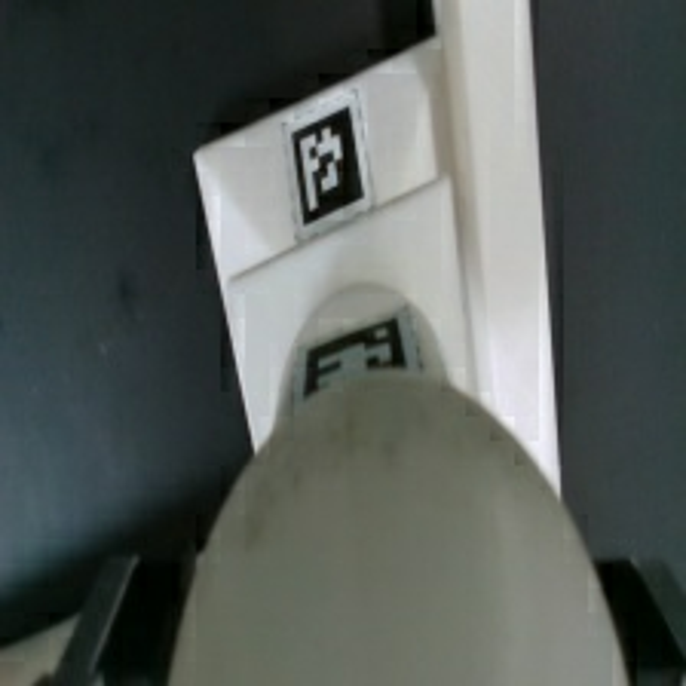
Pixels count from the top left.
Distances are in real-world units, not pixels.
How distant is the spot at (75, 381) from the spot at (188, 359)? Round it.
Answer:
4 centimetres.
How far into the scene is the spot at (75, 381), counting from the camera? Round it.
Answer:
18 centimetres.
What's the range from the camera to the spot at (617, 485)? Round it.
Answer:
21 centimetres.
From the camera, how far is the spot at (528, 194)? Round it.
Answer:
15 centimetres.
Report the point-to-point distance between the spot at (528, 194) and the spot at (68, 467). Round it.
Answer:
18 centimetres.
How far is the spot at (68, 467) from me, looking through this camera? Round it.
Answer:
19 centimetres.
What distance is the spot at (546, 243) from the camera at? Round it.
Answer:
19 centimetres.
